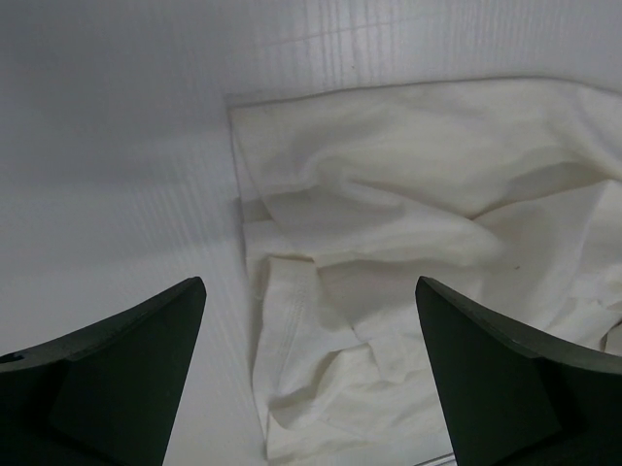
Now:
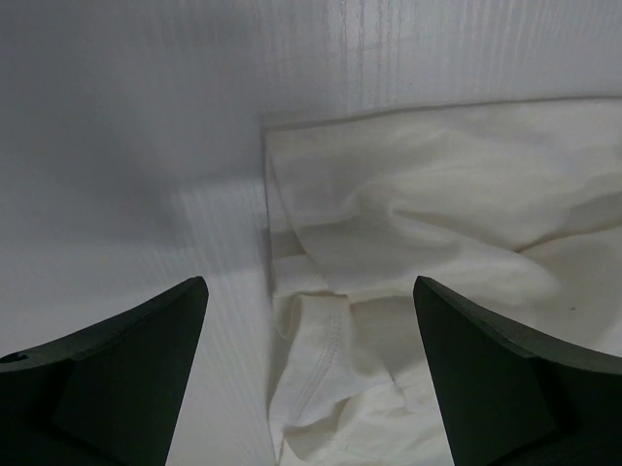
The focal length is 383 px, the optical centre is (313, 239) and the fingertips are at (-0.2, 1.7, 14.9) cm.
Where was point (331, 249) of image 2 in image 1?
[295, 215]
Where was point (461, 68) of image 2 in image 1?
[394, 53]
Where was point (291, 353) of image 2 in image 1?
[264, 313]
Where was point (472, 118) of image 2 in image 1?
[409, 96]
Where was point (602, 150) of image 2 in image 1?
[531, 126]
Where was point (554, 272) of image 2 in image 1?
[499, 235]
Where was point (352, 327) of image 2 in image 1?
[318, 287]
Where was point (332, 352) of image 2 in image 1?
[300, 308]
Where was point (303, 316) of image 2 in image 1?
[272, 275]
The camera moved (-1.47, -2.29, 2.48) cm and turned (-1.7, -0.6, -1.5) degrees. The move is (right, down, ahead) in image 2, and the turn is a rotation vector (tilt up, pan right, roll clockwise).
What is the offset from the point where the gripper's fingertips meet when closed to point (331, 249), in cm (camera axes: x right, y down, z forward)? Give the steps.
Match in image 1: (295, 215)
Lens distortion: small
With the camera's turn undone = (295, 215) rotated by (1.7, 0.6, 1.5) degrees = (300, 203)
Parallax in y = 203 - 249 = -46 px
Pixels from centre = 203 - 239 = -36 px
Depth = (focal length * move down - pixels from centre * move ahead) / parallax = (383 * (-2.29) - (-36) * 2.48) / (-46) = (-877.07 - (-89.28)) / (-46) = -787.79 / (-46) = 17.1 cm
Right of the camera = (x - centre x) * depth / focal length = (331 - 313) * 17.1 / 383 = 0.8 cm
Down from the camera = (y - centre y) * depth / focal length = (249 - 239) * 17.1 / 383 = 0.4 cm
Offset = (right, down, depth) - fingertips = (0.8, 0.4, 17.1) - (-0.2, 1.7, 14.9) = (1.0, -1.3, 2.2) cm
Between the fingers? no
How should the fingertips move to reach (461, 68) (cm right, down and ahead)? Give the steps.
Match in image 1: (394, 53)
Lens distortion: small
With the camera's turn undone = (394, 53) rotated by (1.7, 0.6, 1.5) degrees = (405, 41)
Parallax in x = 405 - 461 = -56 px
Pixels from centre = 405 - 313 = 92 px
Depth = (focal length * move right - pixels from centre * move ahead) / parallax = (383 * (-1.47) - 92 * 2.48) / (-56) = (-563.01 - 228.16) / (-56) = -791.17 / (-56) = 14.1 cm
Right of the camera = (x - centre x) * depth / focal length = (461 - 313) * 14.1 / 383 = 5.4 cm
Down from the camera = (y - centre y) * depth / focal length = (68 - 239) * 14.1 / 383 = -6.3 cm
Offset = (right, down, depth) - fingertips = (5.4, -6.3, 14.1) - (-0.2, 1.7, 14.9) = (5.6, -8.0, -0.8) cm
Between the fingers? no
